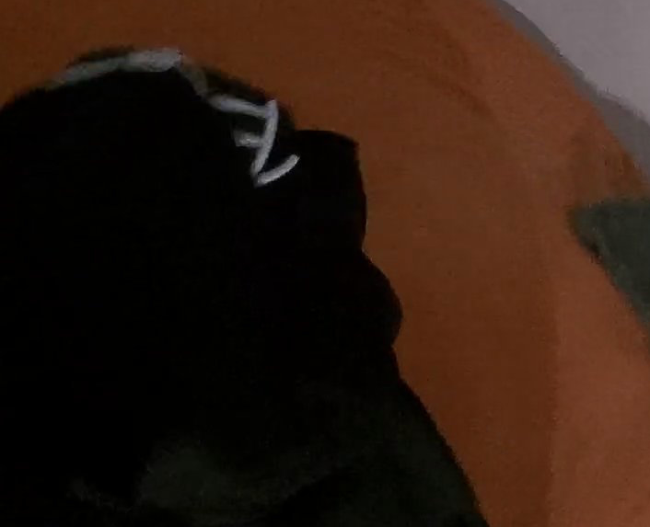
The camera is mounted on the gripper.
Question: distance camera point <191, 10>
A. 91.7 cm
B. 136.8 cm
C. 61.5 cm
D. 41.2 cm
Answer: D

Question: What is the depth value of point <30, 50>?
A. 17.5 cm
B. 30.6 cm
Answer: B

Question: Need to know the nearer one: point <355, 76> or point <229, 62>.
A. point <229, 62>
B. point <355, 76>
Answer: A

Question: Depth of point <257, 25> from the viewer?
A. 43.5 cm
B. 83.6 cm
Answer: A

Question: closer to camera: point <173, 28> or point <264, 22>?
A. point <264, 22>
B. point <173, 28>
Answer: B

